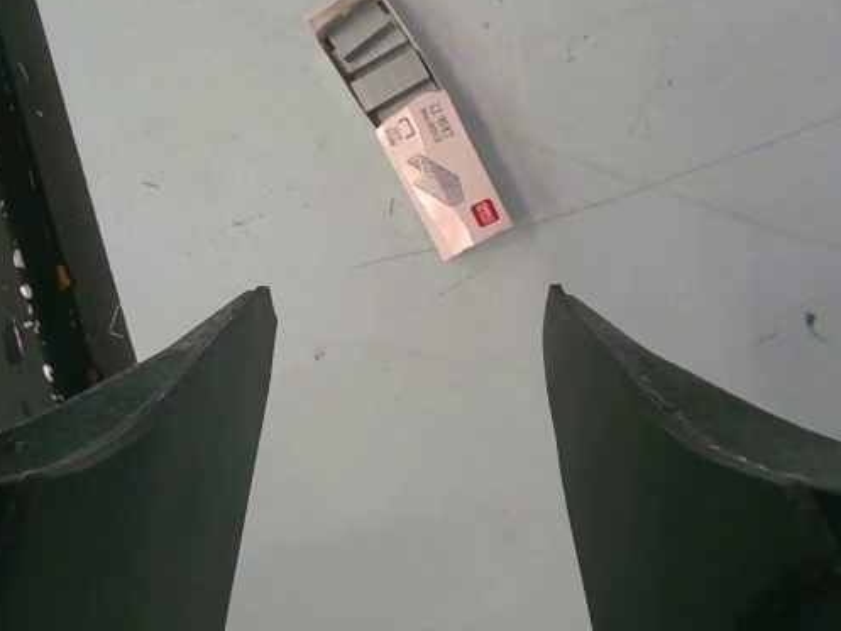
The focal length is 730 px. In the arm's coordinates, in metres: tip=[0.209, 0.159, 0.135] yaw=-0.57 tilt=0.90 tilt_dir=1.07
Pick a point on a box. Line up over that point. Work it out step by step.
Box: pixel (361, 31)
Spot straight below the gripper: (437, 273)
Offset right in the picture ≈ -0.028 m
Offset up in the picture ≈ 0.089 m
Picture right, in the arm's axes = (cos(yaw), sin(yaw)) = (cos(-0.57), sin(-0.57)) = (0.842, -0.540)
Picture up, in the arm's axes = (-sin(yaw), cos(yaw)) = (0.540, 0.842)
Move = offset right × picture right + offset up × picture up = -0.028 × (0.842, -0.540) + 0.089 × (0.540, 0.842) = (0.024, 0.090) m
Goal = tip + move = (0.209, 0.159) + (0.024, 0.090) = (0.233, 0.249) m
Distance to move = √(0.024² + 0.090²) = 0.093 m
Lined up before moving (within 0.02 m)? 0.093 ≥ 0.02, so no
